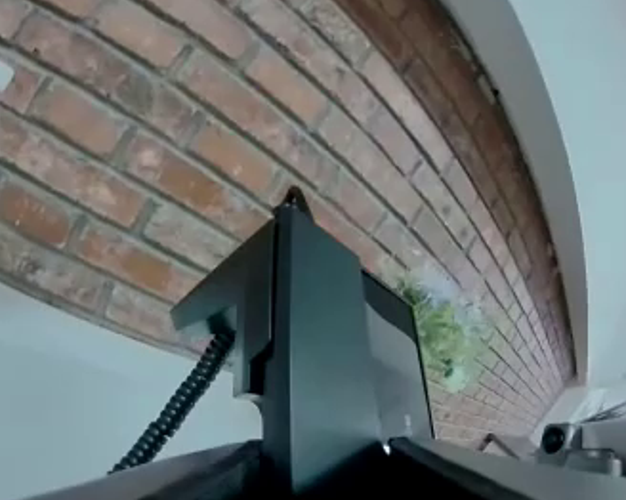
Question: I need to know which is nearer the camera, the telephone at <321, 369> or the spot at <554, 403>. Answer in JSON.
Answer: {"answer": "telephone at <321, 369>"}

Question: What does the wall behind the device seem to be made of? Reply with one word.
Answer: Brick

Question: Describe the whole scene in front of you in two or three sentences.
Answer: A dark device with a black coiled cord stands in front of a wall that looks curved through the wide-angle lens. Behind it there is a blurry patch of green that looks like a plant. Pale surfaces fill the lower left and upper right, and some grey equipment sits at the lower right.

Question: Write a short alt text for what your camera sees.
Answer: Wide-angle view of a dark desk phone with a coiled cord near a reddish wall.

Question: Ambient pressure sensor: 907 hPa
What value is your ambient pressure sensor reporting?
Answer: It reads 907 hPa.

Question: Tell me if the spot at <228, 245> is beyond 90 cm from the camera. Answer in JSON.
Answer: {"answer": false}

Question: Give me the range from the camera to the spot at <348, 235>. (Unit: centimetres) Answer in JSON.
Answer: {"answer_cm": 46.1}

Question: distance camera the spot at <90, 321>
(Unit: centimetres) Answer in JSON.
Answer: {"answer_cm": 32.2}

